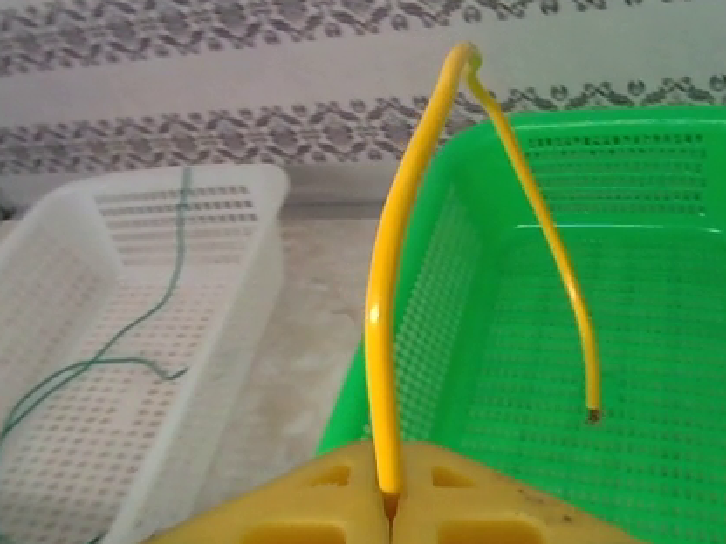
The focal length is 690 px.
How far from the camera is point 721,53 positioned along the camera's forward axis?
1.567 ft

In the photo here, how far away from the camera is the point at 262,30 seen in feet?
1.917

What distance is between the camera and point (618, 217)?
1.777 ft

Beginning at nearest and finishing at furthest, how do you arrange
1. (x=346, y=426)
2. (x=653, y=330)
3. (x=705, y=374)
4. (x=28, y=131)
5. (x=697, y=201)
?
(x=346, y=426)
(x=705, y=374)
(x=653, y=330)
(x=697, y=201)
(x=28, y=131)

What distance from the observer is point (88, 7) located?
0.624 m

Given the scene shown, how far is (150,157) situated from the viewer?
75.4cm

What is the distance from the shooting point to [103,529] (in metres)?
0.500

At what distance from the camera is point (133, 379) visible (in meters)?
0.591

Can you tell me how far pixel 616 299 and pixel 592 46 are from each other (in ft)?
0.631

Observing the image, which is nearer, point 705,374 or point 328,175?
point 705,374

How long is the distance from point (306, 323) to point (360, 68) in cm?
22.3

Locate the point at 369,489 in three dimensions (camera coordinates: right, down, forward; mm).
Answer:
(1, 24, 79)

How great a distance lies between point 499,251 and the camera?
22.15 inches

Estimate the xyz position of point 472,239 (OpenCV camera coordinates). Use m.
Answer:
(0.087, -0.026, 0.541)

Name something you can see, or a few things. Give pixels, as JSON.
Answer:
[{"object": "yellow cable", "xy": [386, 302]}]

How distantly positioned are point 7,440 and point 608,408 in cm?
46.8

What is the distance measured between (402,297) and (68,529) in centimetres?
29.3

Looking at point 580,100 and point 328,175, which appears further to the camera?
point 328,175
